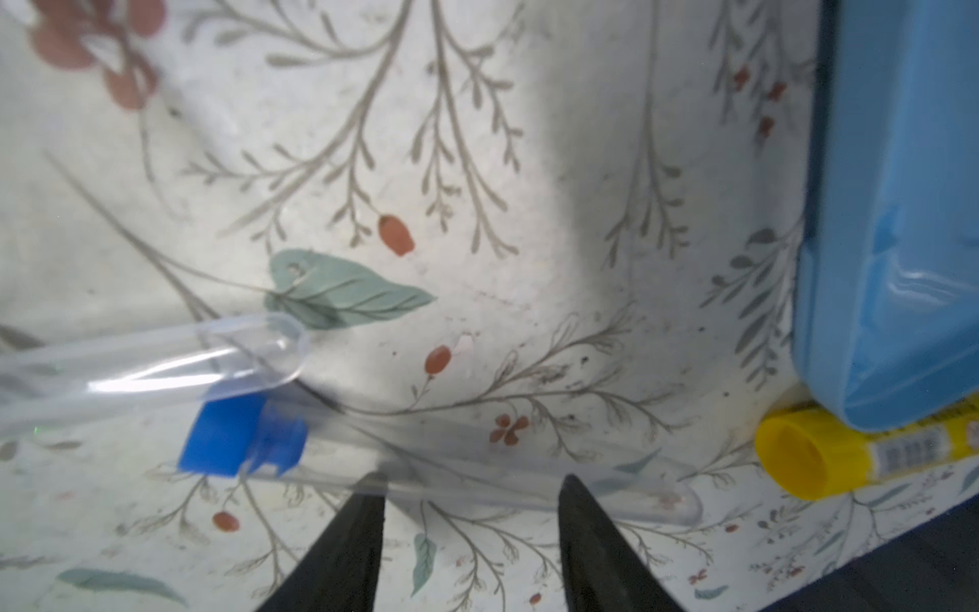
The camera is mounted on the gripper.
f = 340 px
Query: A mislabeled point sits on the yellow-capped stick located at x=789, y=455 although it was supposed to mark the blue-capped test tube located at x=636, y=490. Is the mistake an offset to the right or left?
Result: right
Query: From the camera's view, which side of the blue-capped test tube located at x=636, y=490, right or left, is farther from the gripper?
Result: right
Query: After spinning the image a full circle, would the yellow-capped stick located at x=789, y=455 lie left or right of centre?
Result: right
